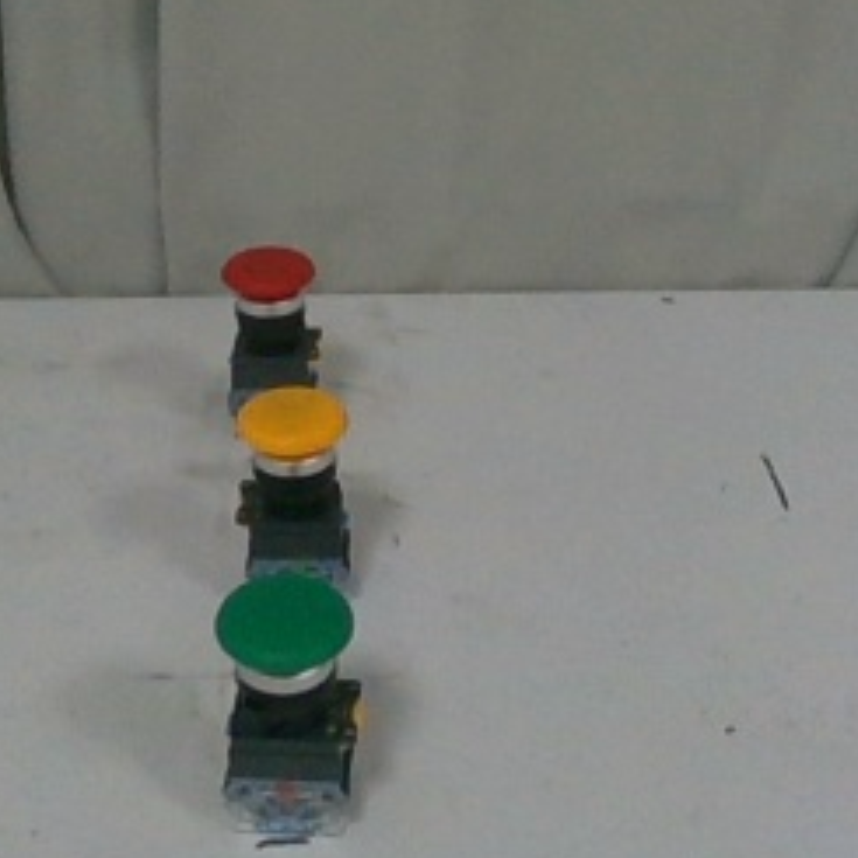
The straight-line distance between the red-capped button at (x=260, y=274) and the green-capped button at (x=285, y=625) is 21.8 centimeters.
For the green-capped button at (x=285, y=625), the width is 3.7 centimeters.
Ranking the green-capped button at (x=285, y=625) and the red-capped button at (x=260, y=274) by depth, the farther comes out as the red-capped button.
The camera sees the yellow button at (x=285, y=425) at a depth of 47.0 centimeters.
